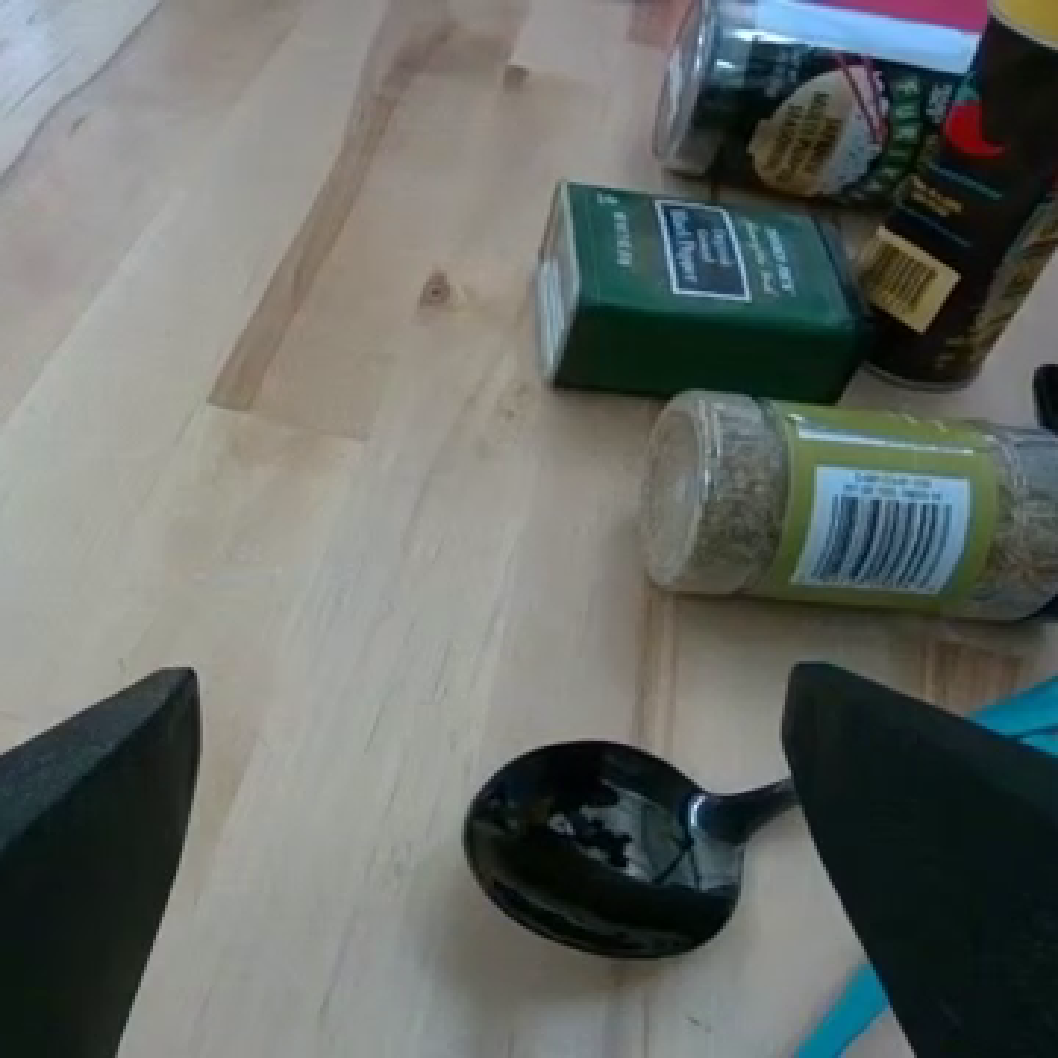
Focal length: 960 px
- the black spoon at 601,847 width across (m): 0.04
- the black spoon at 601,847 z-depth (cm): 16
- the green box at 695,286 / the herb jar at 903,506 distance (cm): 8
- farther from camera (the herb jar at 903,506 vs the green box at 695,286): green box
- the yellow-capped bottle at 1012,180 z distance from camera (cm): 23
